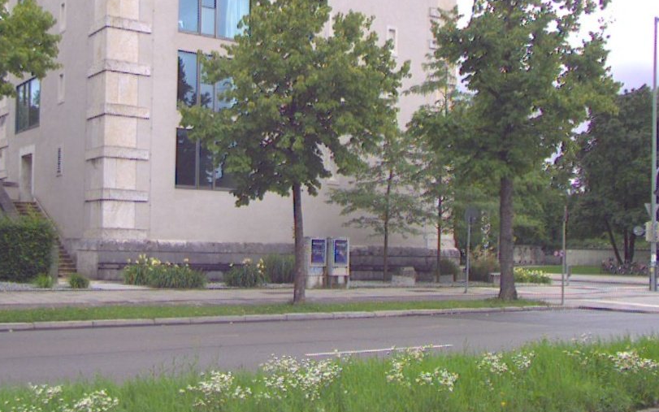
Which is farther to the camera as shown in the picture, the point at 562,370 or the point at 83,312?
the point at 83,312

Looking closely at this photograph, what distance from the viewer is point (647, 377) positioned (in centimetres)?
770

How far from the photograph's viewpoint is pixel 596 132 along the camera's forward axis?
65345 millimetres

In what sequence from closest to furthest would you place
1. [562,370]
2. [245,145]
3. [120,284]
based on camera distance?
1. [562,370]
2. [245,145]
3. [120,284]

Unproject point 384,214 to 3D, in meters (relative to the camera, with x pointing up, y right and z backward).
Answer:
(-0.37, 2.29, -36.17)

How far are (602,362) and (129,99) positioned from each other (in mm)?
23061

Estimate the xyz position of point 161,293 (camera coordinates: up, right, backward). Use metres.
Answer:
(-2.17, -4.33, -20.06)

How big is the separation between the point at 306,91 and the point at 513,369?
13.8 metres

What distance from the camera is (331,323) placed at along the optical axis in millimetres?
15645

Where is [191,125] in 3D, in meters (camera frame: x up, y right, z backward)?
(1.78, -3.19, -18.17)

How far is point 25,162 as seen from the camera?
1370 inches

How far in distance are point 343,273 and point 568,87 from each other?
9075 mm

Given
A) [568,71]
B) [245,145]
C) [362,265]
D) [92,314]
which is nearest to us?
[92,314]

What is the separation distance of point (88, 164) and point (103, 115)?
1963 mm

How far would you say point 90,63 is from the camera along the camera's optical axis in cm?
2829

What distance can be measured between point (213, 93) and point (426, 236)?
21.0 metres

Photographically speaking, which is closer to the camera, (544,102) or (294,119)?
(294,119)

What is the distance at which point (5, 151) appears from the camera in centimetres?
3618

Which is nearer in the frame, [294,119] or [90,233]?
[294,119]

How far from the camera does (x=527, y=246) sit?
7894cm

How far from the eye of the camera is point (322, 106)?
64.5ft

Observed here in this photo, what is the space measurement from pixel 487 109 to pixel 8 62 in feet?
49.3

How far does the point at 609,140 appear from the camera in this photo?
6360 centimetres
